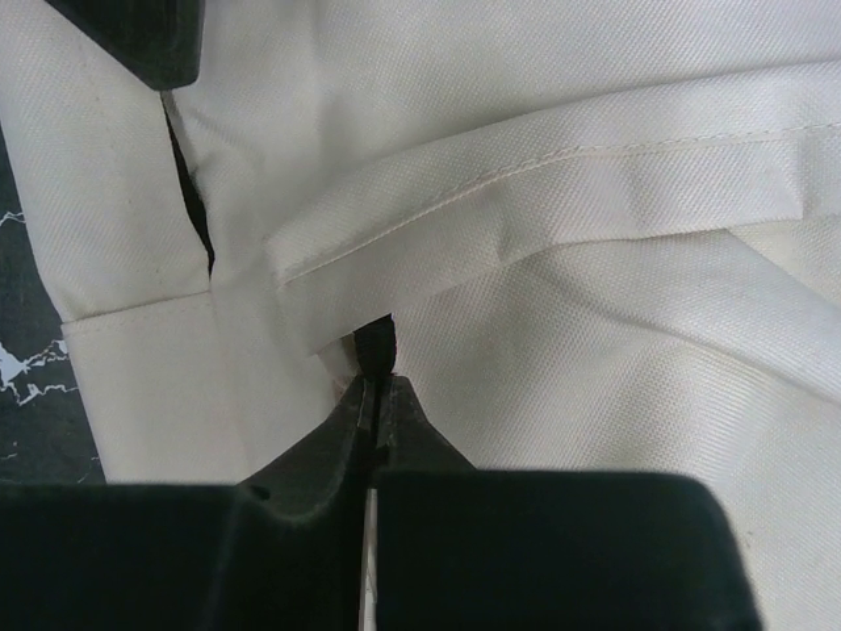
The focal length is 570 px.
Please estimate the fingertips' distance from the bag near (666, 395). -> 76 millimetres
